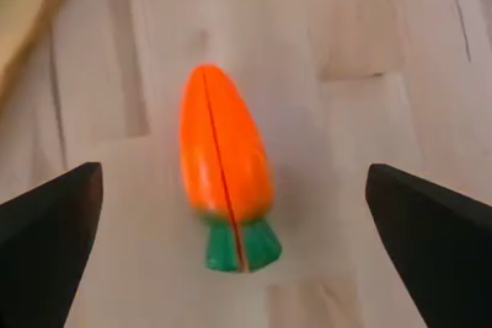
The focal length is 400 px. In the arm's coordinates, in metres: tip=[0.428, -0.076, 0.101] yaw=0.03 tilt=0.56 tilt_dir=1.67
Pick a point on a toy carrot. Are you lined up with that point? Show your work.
Toy carrot: pixel (223, 162)
Where the gripper would land: (231, 185)
Error right in the picture ≈ -0.004 m
Error up in the picture ≈ 0.009 m
Picture right, in the arm's axes = (cos(yaw), sin(yaw)) = (cos(0.03), sin(0.03)) = (1.000, 0.030)
Picture up, in the arm's axes = (-sin(yaw), cos(yaw)) = (-0.030, 1.000)
Move = error right × picture right + error up × picture up = -0.004 × (1.000, 0.030) + 0.009 × (-0.030, 1.000) = (-0.004, 0.009) m
Goal = tip + move = (0.428, -0.076) + (-0.004, 0.009) = (0.424, -0.067) m
Distance to move = √((-0.004)² + 0.009²) = 0.010 m
Lined up (within 0.02 m)? 0.010 < 0.02, so yes
